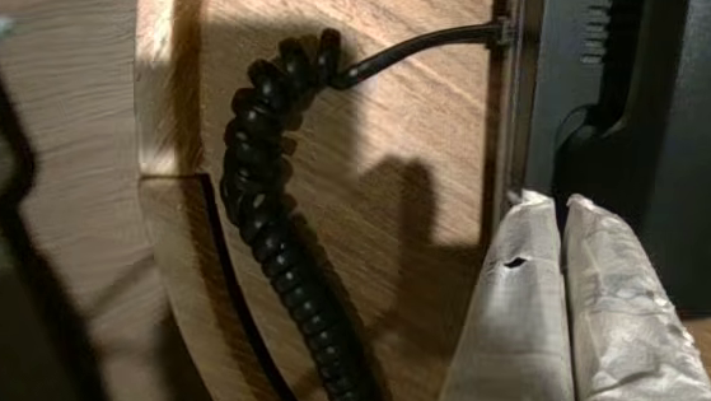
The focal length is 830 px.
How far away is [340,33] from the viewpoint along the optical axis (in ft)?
0.828

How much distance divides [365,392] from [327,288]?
0.033 m

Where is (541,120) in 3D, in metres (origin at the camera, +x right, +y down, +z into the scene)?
(0.048, -0.020, 0.211)

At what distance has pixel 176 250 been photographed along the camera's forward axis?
24.9cm

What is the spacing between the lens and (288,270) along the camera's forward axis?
24.5cm

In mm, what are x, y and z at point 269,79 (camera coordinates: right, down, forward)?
(-23, -33, 241)

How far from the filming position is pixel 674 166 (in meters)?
0.203

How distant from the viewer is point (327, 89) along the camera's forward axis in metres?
0.252

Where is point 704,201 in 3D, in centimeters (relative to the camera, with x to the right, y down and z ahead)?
(9.2, 0.0, 20.8)

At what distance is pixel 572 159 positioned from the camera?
0.692 ft

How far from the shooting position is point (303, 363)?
257mm

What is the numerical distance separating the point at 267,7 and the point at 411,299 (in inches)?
3.86

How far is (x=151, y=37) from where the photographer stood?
0.243 m

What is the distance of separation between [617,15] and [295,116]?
0.316ft

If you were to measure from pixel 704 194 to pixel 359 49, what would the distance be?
10.9 cm

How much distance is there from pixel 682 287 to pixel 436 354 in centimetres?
8.7

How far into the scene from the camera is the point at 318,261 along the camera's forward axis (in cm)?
25.6
